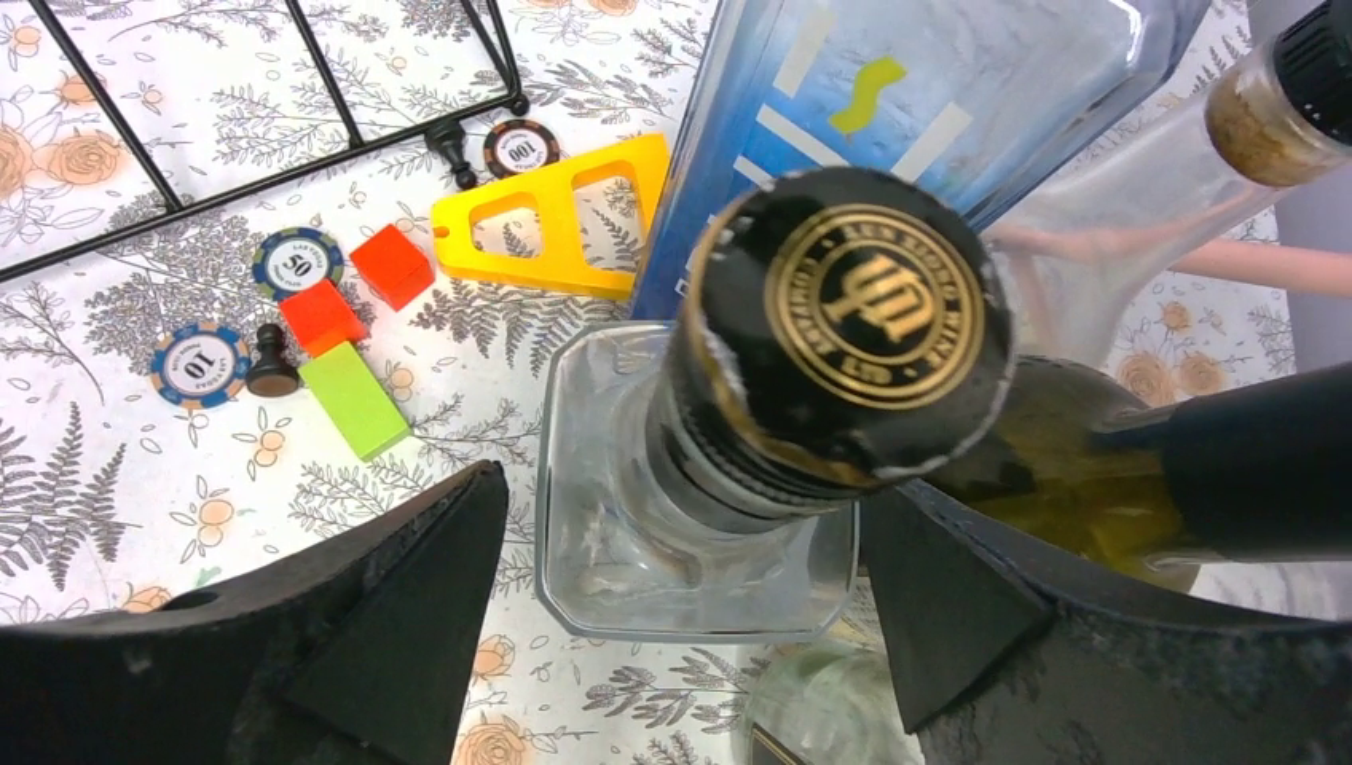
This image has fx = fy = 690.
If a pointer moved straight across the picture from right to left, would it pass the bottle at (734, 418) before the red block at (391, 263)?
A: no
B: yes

B

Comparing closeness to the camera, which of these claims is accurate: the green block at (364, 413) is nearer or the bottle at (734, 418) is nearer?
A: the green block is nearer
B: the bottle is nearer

B

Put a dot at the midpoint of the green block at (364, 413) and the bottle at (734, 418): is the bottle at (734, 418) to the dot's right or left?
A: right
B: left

A

